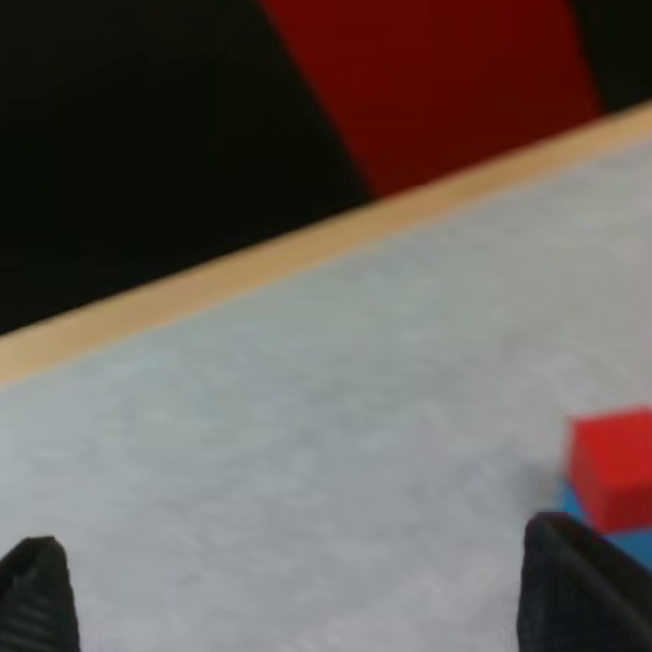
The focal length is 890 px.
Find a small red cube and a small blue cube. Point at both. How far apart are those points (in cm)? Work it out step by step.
Small red cube: at (627, 470), depth ≈ 38.0 cm
Small blue cube: at (646, 546), depth ≈ 41.2 cm
Offset in the image plane ≈ 4.6 cm
Depth offset = 41.2 − 38.0 = 3.2 cm
Total distance = √(offset in the image plane² + depth offset²) = √(4.6² + 3.2²) = 5.6 cm
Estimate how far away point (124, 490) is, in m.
0.502
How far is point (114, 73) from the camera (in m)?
0.790
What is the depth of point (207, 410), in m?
0.533
